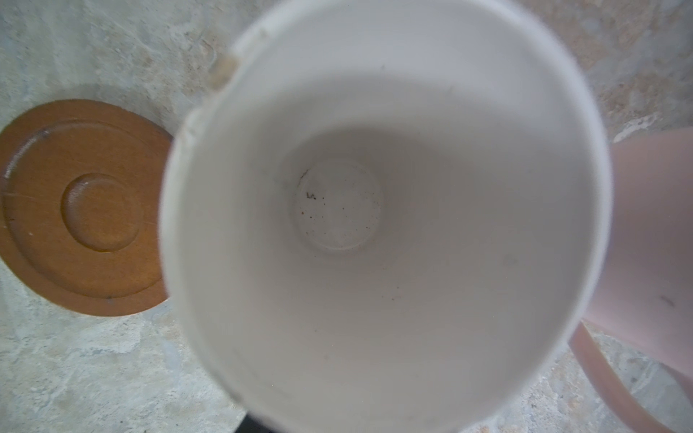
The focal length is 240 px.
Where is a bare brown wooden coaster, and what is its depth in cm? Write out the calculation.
Position in the image: (82, 209)
Opposite edges: (80, 312), (86, 100)
Apparent size = √((86 - 80)² + (312 - 100)²) = 212 px
Actual size ≈ 11.0 cm
Distance from the camera = focal length · actual size / apparent size = 240 · 11.0 / 212 = 12.5 cm
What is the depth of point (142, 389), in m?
0.160
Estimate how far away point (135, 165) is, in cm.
13.1
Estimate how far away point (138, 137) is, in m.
0.128
